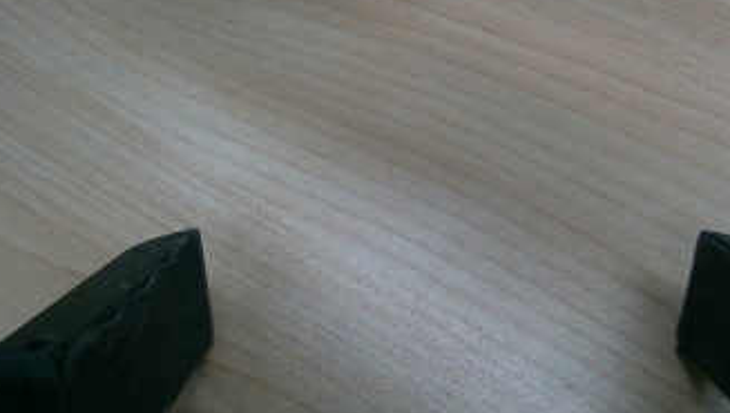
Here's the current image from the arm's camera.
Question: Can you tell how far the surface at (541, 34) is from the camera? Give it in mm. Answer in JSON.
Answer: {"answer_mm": 129}

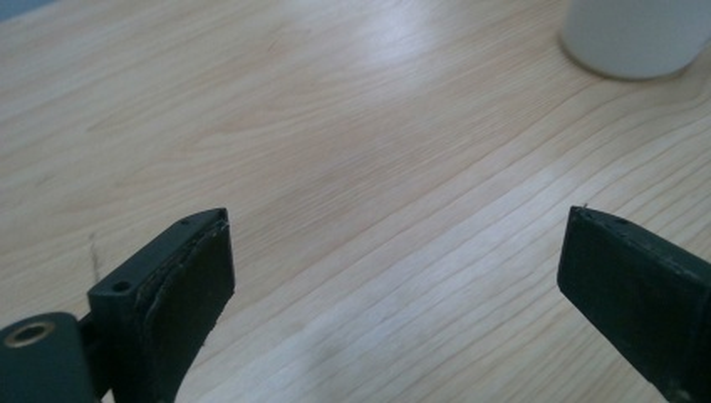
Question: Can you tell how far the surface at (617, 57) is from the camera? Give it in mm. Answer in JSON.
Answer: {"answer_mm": 187}

